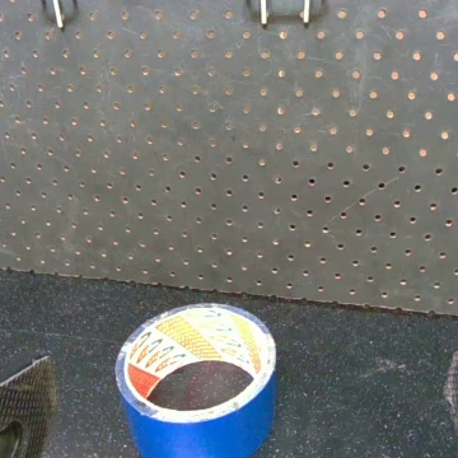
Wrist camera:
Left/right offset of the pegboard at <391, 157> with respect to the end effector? 9.5 centimetres to the right to line up with the pegboard at <391, 157>.
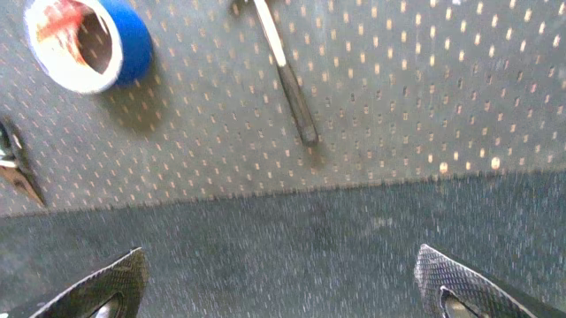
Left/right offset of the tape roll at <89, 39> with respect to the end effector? 19.3 centimetres to the left to line up with the tape roll at <89, 39>.
